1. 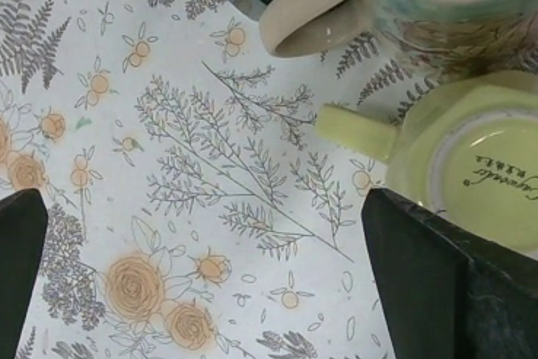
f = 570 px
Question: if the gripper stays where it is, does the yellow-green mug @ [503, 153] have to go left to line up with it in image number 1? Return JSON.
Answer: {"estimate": true}

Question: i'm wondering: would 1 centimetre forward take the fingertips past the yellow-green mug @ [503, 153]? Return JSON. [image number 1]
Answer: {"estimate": false}

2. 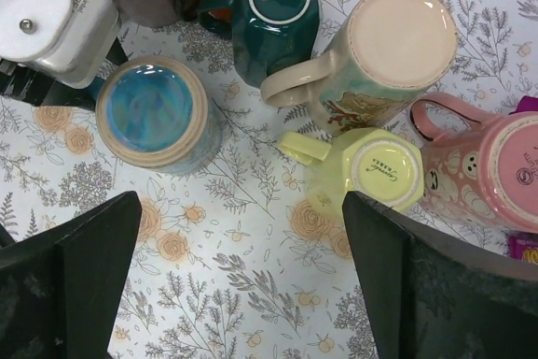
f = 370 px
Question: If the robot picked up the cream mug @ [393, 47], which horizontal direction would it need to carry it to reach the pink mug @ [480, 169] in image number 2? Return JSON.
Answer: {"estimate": "right"}

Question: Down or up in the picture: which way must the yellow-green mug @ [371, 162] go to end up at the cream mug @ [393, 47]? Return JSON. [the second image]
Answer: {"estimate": "up"}

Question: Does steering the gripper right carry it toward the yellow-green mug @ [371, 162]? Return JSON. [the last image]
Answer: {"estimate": true}

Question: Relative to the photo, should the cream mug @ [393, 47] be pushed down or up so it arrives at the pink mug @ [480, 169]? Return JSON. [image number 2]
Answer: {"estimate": "down"}

